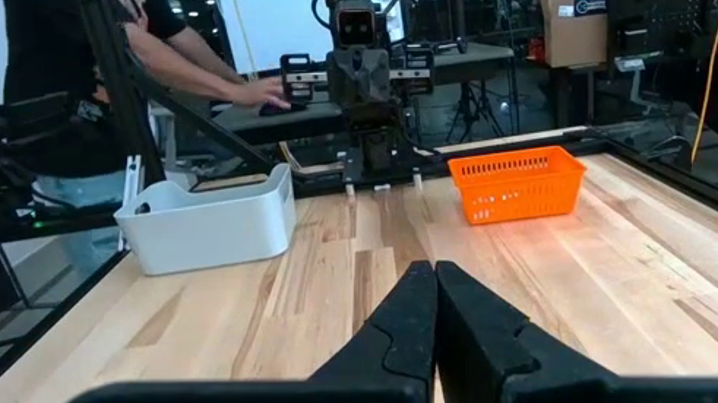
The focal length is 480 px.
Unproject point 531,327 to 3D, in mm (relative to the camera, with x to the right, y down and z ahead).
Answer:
(26, 19, 70)

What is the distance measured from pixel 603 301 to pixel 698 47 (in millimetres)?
2292

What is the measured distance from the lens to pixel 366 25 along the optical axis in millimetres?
568

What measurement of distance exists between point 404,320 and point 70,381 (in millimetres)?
439

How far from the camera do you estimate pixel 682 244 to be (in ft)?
1.462

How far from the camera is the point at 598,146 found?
73.7 centimetres

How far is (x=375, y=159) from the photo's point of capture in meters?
0.754

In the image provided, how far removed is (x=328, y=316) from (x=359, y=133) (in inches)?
14.78

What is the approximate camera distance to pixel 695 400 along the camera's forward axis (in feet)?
0.106

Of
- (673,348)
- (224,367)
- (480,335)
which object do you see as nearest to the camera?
(480,335)

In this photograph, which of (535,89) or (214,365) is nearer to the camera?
(214,365)

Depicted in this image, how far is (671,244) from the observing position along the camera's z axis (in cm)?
44.9

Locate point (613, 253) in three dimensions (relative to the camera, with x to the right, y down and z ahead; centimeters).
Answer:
(25.5, 5.2, 45.4)

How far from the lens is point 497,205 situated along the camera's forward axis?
55.4 cm

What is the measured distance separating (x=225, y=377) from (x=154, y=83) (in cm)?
49.8

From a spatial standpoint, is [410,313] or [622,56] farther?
[622,56]

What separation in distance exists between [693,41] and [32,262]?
3.803 meters

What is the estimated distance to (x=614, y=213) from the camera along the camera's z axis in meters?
0.532

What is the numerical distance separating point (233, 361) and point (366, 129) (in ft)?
1.436

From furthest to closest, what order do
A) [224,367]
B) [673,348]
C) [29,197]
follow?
[29,197]
[224,367]
[673,348]

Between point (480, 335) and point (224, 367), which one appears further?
point (224, 367)

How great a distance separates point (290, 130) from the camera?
1.159 m

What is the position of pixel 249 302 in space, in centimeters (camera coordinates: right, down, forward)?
(-10.9, 10.2, 48.5)
